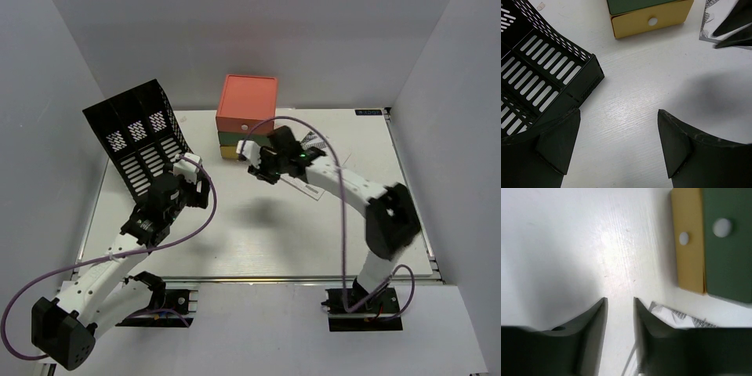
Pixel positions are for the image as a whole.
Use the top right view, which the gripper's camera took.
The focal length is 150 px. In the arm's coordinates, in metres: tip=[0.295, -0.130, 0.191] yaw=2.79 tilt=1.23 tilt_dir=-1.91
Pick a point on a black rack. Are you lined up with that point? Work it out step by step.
Black rack: pixel (540, 78)
Where the gripper would land if it went straight down: (625, 133)
Offset right in the picture ≈ -0.210 m
Offset up in the picture ≈ 0.132 m
Picture right, in the arm's axes = (cos(yaw), sin(yaw)) = (cos(2.79), sin(2.79)) = (-0.939, 0.344)
Picture up, in the arm's axes = (-sin(yaw), cos(yaw)) = (-0.344, -0.939)
Move = offset right × picture right + offset up × picture up = -0.210 × (-0.939, 0.344) + 0.132 × (-0.344, -0.939) = (0.152, -0.196) m
Target = tip + move = (0.295, -0.130) + (0.152, -0.196) = (0.447, -0.326) m
Distance to move = √(0.152² + (-0.196)²) = 0.248 m
Lined up (within 0.02 m)? 0.248 ≥ 0.02, so no
